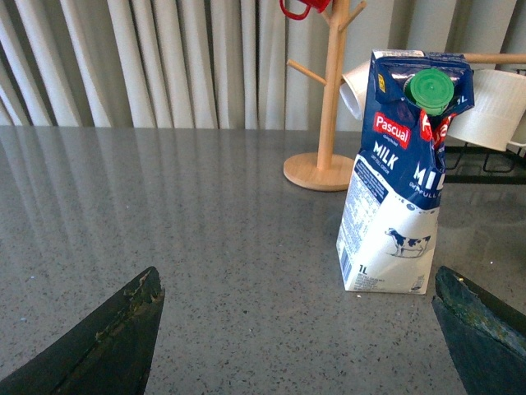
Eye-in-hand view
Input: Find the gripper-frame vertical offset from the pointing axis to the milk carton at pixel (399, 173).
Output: 3.4 centimeters down
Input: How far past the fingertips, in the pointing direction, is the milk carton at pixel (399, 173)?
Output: About 14.4 centimeters
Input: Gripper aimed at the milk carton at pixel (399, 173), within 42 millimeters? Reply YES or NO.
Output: NO
